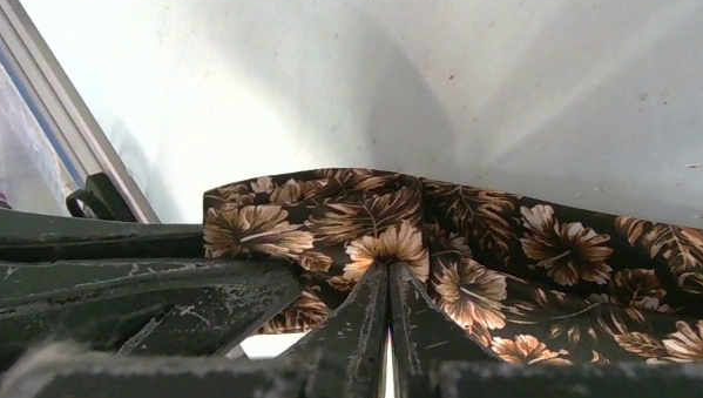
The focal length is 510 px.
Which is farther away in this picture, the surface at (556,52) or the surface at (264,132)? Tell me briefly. The more distant is the surface at (264,132).
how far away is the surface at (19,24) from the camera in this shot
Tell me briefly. 36.7 cm.
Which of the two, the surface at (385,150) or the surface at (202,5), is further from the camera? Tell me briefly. My answer is the surface at (202,5).
